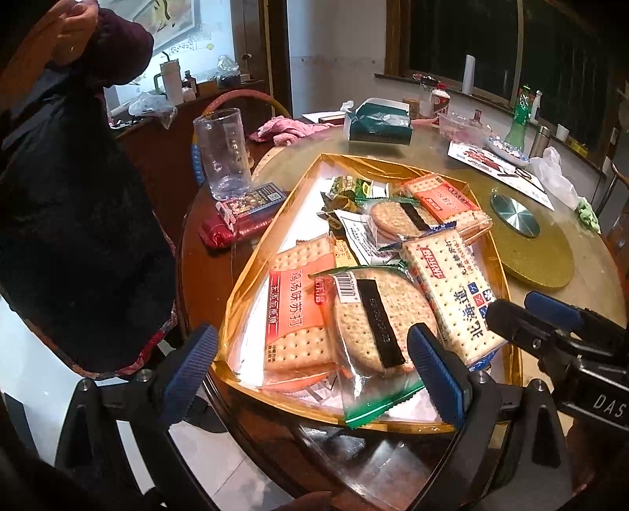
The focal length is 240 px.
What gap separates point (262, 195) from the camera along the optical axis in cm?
33.4

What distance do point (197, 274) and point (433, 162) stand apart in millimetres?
528

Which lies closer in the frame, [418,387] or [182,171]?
[418,387]

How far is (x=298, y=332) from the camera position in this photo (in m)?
0.150

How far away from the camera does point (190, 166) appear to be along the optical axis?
3.444 feet

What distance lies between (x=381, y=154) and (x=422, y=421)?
1.687 feet

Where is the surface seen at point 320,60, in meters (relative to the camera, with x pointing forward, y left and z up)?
(1.336, -0.060, 1.473)

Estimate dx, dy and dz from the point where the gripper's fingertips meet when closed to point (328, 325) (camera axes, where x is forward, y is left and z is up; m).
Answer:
(0.008, -0.010, -0.003)

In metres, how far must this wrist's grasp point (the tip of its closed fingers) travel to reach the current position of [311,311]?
0.024

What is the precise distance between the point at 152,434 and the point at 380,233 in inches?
8.27

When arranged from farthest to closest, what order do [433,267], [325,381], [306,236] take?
1. [306,236]
2. [433,267]
3. [325,381]

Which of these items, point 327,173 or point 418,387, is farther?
point 327,173

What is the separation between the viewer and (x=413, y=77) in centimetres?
114.6

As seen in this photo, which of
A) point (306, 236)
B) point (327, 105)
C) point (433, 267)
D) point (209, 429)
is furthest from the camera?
point (327, 105)

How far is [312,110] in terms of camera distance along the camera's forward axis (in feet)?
5.445

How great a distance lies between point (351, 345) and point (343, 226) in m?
0.128

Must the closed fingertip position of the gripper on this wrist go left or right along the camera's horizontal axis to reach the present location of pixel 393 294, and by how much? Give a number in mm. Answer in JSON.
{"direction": "right", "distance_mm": 53}

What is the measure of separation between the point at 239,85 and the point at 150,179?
737 mm

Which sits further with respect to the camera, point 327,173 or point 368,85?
point 368,85

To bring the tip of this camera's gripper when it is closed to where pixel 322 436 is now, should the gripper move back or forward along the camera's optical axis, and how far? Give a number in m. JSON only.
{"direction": "forward", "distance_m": 0.024}

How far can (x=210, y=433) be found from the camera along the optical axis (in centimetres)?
72.2

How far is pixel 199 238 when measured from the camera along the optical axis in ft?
1.067

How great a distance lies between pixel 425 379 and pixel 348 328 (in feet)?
0.171

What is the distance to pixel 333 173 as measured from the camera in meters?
0.335

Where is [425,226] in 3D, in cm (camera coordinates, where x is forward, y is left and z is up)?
(21.0, -10.7, 3.2)

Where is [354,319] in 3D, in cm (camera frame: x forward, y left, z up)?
(13.1, -2.3, -3.3)

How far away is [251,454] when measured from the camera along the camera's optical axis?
0.154 metres
